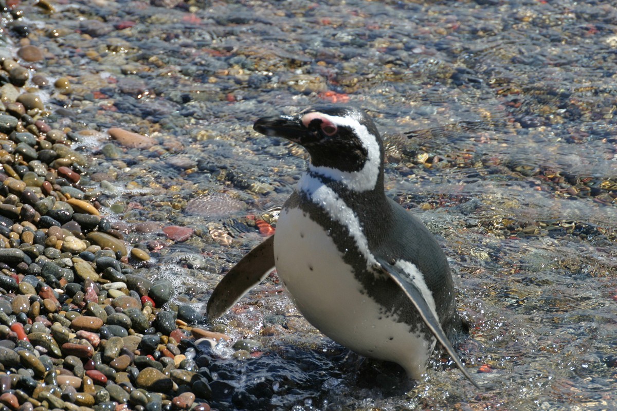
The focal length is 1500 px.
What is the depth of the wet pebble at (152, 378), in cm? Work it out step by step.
Edge pixels: (137, 375), (172, 386)
Real span ≈ 17.0 cm
Span in pixels = √((172 - 137)² + (386 - 375)²) = 37 px
Depth = focal length × real span / span in pixels = 1500 × 17.0 / 37 = 689.2 cm
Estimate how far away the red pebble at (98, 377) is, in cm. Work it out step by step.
Edge pixels: (86, 370), (106, 384)
Real span ≈ 10.4 cm
Span in pixels = √((106 - 86)² + (384 - 370)²) = 24 px
Depth = focal length × real span / span in pixels = 1500 × 10.4 / 24 = 650.0 cm
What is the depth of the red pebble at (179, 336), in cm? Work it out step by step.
Edge pixels: (170, 337), (184, 329)
Real span ≈ 8.4 cm
Span in pixels = √((184 - 170)² + (337 - 329)²) = 16 px
Depth = focal length × real span / span in pixels = 1500 × 8.4 / 16 = 787.5 cm
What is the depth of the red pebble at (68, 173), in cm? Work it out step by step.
Edge pixels: (57, 168), (79, 180)
Real span ≈ 17.7 cm
Span in pixels = √((79 - 57)² + (180 - 168)²) = 25 px
Depth = focal length × real span / span in pixels = 1500 × 17.7 / 25 = 1062.0 cm
